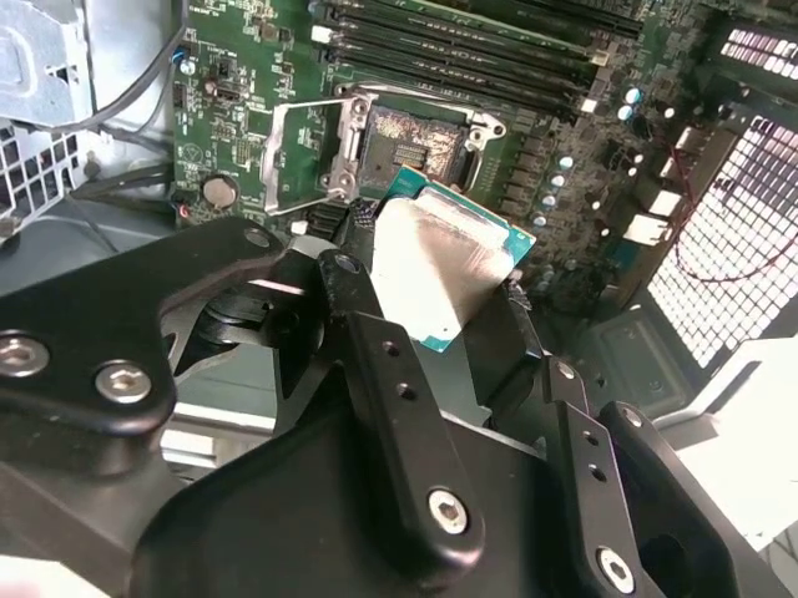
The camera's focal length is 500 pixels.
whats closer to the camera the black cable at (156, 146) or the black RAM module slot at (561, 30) The black RAM module slot
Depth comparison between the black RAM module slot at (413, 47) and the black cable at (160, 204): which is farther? The black cable
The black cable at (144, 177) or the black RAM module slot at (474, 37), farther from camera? The black cable
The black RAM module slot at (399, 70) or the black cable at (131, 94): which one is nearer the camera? The black cable
